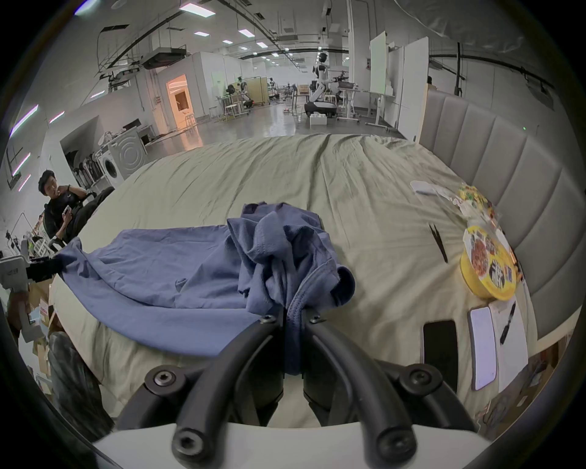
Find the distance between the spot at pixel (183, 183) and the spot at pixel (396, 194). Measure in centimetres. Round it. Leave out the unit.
72

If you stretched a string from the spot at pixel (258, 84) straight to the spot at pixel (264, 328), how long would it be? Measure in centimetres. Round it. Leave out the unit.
789

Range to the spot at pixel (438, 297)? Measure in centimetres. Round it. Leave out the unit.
23

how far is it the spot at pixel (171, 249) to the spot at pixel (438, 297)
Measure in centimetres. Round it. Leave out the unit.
54

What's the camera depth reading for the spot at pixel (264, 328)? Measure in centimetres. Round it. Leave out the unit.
8

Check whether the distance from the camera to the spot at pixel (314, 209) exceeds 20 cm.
Yep

